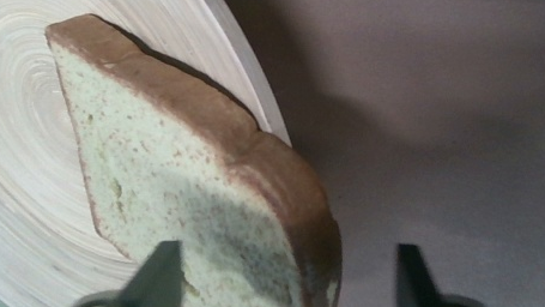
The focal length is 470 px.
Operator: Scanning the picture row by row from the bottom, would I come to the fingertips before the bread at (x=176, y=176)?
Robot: yes
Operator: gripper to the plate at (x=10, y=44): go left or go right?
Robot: left
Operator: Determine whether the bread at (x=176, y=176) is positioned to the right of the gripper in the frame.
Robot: no
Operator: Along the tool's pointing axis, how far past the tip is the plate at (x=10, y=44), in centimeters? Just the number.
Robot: 7.6
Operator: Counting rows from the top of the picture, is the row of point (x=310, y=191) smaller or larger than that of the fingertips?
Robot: smaller
